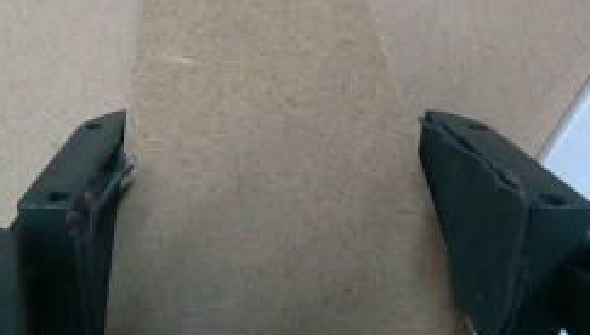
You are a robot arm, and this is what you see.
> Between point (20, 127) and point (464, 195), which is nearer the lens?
Point (464, 195).
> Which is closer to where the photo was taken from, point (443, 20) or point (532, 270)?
Point (532, 270).
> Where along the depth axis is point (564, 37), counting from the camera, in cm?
15.0 centimeters.
